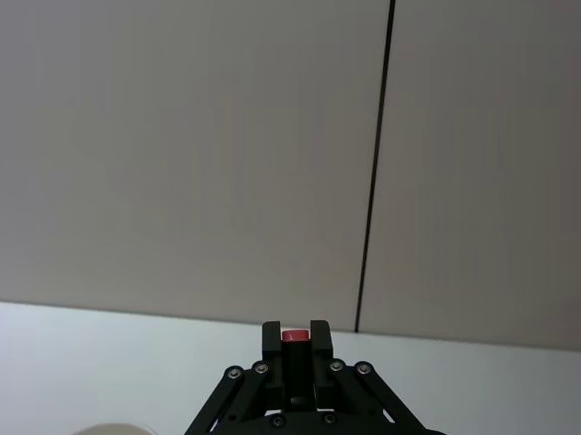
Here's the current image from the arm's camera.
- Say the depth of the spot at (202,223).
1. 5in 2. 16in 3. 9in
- 2. 16in
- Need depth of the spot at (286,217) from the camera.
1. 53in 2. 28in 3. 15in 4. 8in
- 3. 15in
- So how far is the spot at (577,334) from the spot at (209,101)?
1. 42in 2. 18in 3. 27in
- 2. 18in
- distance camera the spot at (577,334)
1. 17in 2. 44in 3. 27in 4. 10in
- 1. 17in
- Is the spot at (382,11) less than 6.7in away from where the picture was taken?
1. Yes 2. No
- 2. No
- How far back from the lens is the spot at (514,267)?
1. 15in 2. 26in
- 1. 15in
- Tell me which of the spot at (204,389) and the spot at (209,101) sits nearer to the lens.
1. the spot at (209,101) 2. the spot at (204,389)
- 1. the spot at (209,101)
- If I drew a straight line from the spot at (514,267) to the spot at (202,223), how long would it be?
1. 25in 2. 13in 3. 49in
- 2. 13in
